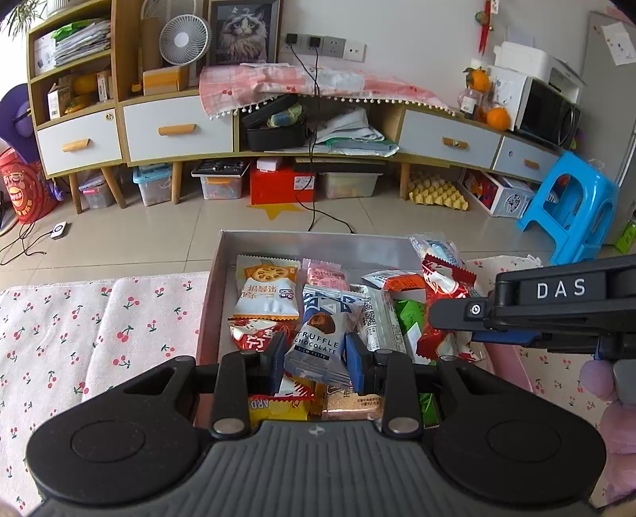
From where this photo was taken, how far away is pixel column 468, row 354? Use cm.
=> Approximately 20.1cm.
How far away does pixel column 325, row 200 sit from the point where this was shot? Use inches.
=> Approximately 41.8in.
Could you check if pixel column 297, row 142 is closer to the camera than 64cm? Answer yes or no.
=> No.
